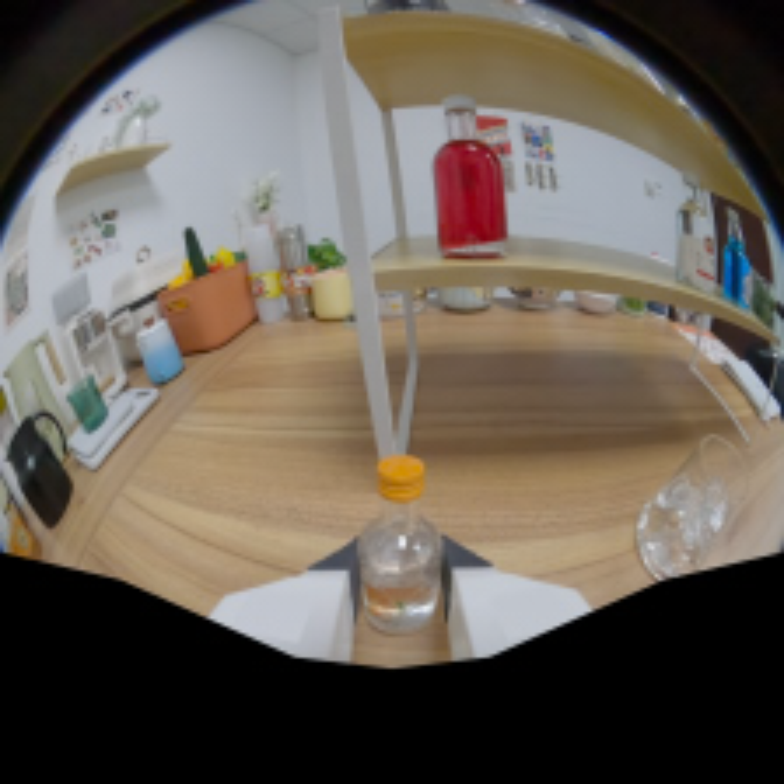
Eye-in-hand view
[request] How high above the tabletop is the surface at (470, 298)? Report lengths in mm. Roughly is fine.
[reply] Approx. 30 mm.
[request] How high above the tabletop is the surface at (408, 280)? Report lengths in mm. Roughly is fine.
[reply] Approx. 153 mm.
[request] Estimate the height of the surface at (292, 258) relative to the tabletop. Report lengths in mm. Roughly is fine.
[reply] Approx. 133 mm.
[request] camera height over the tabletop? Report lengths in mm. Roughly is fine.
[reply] Approx. 184 mm.
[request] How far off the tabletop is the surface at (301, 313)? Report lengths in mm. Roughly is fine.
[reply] Approx. 16 mm.
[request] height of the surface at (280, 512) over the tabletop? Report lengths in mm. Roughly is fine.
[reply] Approx. 0 mm.
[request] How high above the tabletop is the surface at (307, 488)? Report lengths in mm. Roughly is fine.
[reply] Approx. 0 mm.
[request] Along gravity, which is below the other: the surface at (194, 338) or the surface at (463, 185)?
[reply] The surface at (194, 338).
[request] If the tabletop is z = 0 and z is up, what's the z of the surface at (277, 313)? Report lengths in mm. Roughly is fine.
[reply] Approx. 19 mm.
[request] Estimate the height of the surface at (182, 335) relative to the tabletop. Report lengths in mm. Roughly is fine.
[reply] Approx. 49 mm.
